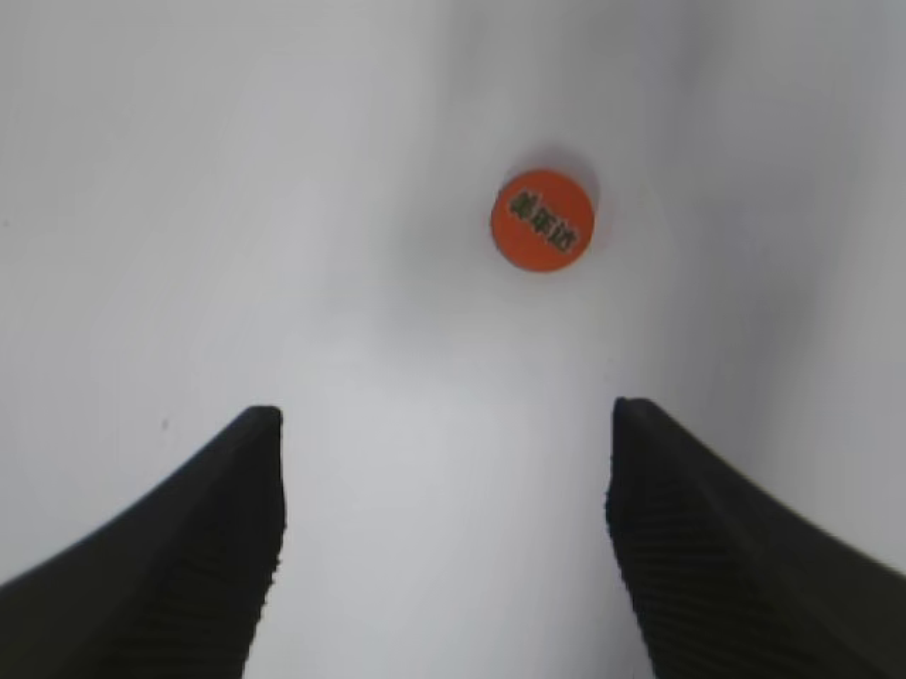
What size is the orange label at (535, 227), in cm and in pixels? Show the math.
Actual size ≈ 2.6 cm
Edge pixels: (506, 257), (578, 185)
Size in pixels = √((578 − 506)² + (257 − 185)²) = 102 px
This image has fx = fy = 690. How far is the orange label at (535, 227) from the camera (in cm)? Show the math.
Depth = focal length × actual size / size in pixels = 690 × 2.6 / 102 = 17.6 cm
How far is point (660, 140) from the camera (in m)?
0.19
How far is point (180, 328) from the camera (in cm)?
21.1
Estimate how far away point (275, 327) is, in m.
0.21
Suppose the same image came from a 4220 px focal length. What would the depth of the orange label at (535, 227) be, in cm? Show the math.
Depth = focal length × actual size / size in pixels = 4220 × 2.6 / 102 = 107.6 cm
